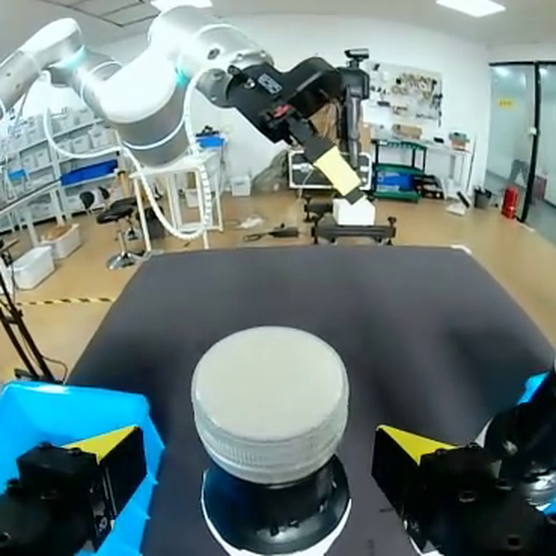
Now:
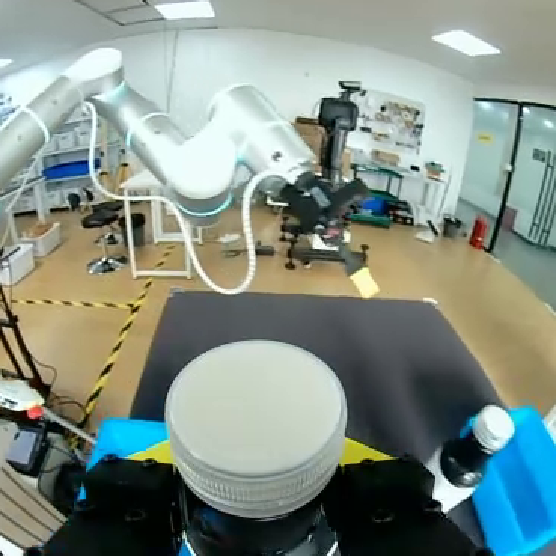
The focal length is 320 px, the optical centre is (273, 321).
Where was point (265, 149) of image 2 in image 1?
[201, 53]
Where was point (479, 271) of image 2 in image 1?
[514, 241]
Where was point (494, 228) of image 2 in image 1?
[525, 197]
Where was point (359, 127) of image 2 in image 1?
[375, 100]
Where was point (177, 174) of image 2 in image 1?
[112, 103]
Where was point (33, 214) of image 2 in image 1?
[54, 220]
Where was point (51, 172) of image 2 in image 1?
[69, 177]
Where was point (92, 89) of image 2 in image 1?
[48, 58]
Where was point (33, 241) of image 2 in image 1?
[52, 244]
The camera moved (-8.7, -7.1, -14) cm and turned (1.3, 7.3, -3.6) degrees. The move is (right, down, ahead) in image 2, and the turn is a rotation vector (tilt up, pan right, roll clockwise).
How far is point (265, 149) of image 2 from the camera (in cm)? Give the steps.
Match in image 1: (201, 53)
Lens distortion: too large to triangulate
Depth ≈ 40.1 cm
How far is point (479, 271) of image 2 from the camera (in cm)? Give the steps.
Match in image 1: (514, 241)
Lens distortion: too large to triangulate
Depth ≈ 305.9 cm
